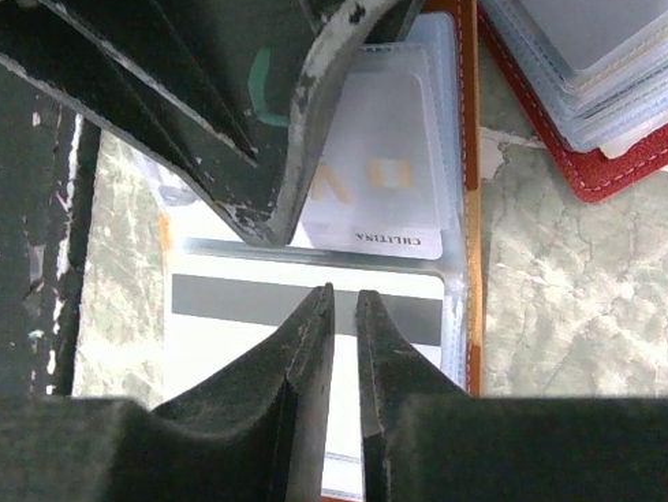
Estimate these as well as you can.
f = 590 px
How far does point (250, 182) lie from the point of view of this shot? Roughly 12.6 centimeters from the viewpoint.
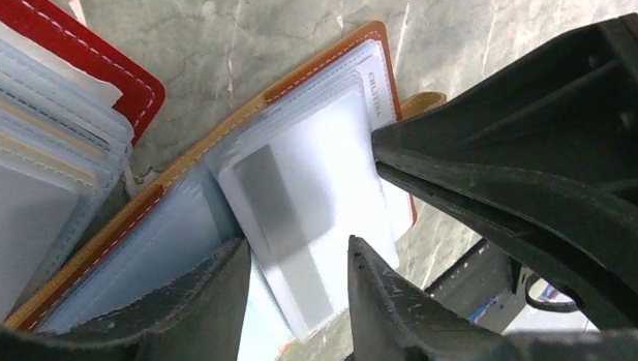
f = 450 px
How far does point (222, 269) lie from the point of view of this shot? Roughly 10.8 centimeters from the viewpoint.
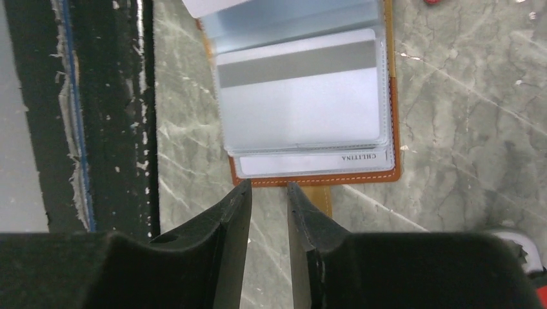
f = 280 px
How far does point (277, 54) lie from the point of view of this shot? Roughly 14.7 centimeters from the viewpoint.
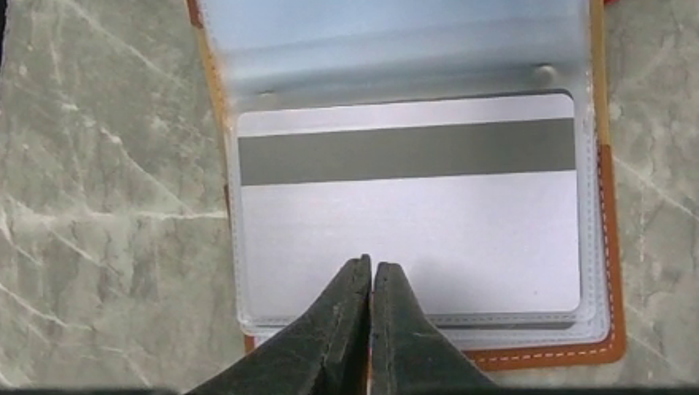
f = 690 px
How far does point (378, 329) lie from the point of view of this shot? Roughly 10.3 centimeters from the viewpoint.
